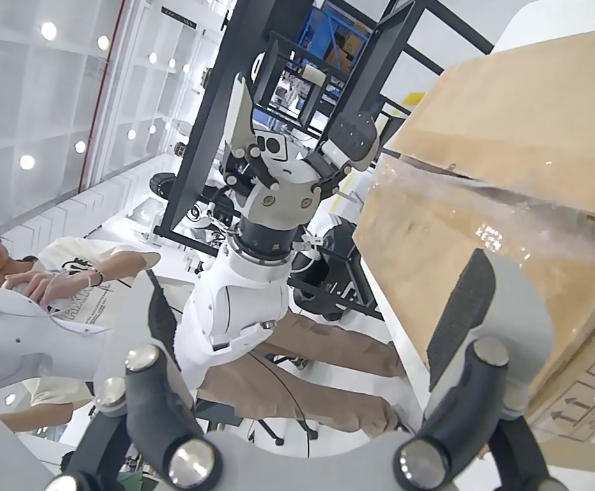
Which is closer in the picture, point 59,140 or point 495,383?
point 495,383

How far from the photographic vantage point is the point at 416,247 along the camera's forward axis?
10.59 inches

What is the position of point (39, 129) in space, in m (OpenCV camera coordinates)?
(-3.334, -1.468, 4.025)

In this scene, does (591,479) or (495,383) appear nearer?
(495,383)

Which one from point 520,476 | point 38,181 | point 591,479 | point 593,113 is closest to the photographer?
point 520,476

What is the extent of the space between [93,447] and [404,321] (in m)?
0.218

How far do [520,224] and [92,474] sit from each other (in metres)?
0.215

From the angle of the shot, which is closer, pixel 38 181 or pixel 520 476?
pixel 520 476

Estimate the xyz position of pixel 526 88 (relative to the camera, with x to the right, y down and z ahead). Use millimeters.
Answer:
(166, -113, 203)

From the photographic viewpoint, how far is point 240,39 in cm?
69.1

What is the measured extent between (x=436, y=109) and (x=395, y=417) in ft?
3.707

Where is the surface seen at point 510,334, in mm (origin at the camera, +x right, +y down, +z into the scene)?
(53, 23, 72)

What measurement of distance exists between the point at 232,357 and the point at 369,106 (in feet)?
2.056

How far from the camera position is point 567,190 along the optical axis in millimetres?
144

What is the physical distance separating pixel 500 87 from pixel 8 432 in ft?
1.990

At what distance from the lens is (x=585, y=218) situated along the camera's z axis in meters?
0.137

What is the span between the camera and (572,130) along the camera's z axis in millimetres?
155

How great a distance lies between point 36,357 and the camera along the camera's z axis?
1.487ft

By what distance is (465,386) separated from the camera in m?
0.066

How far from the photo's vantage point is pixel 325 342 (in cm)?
114.1

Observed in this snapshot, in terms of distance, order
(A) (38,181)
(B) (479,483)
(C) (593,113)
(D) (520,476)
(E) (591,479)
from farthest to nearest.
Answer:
(A) (38,181)
(B) (479,483)
(E) (591,479)
(C) (593,113)
(D) (520,476)

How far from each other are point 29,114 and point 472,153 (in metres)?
5.161

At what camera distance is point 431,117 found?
32.5 cm
